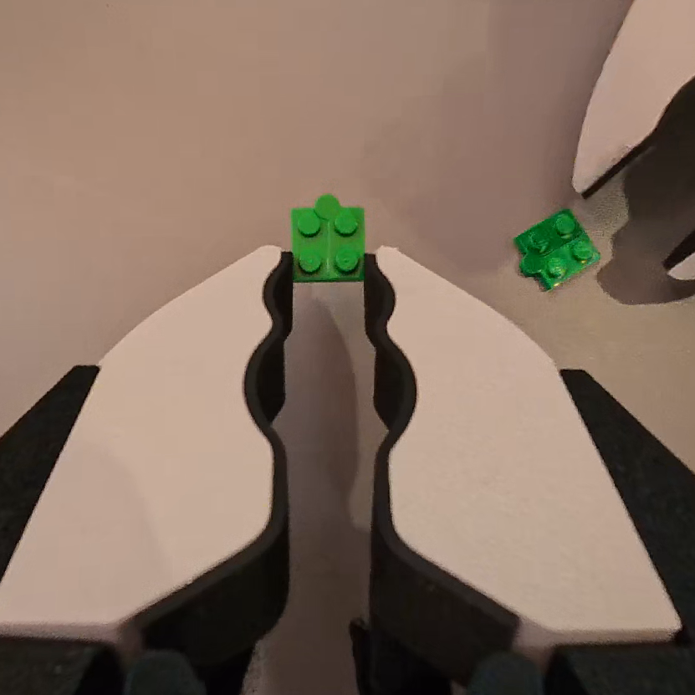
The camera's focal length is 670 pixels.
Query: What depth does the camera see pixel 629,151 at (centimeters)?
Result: 14.8 cm.
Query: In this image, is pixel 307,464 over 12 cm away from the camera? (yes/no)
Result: Yes.
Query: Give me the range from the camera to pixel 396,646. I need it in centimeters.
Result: 16.2 cm.
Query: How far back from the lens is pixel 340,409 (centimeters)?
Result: 16.9 cm.
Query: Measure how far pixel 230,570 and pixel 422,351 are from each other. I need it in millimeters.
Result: 43 mm.
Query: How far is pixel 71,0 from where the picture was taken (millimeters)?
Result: 179 mm.
